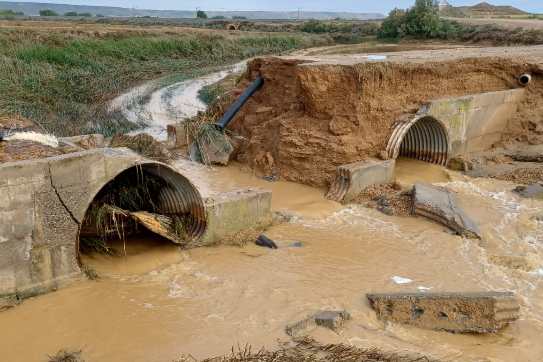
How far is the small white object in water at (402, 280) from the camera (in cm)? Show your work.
Endpoints: (391, 277), (411, 282)
Real span ~ 29.9 cm
Span in pixels = sqrt((411 - 391)**2 + (282 - 277)**2) = 21 px
Focal length ~ 500 px
Depth = focal length * real span / span in pixels = 500 * 29.9 / 21 = 711.9 cm
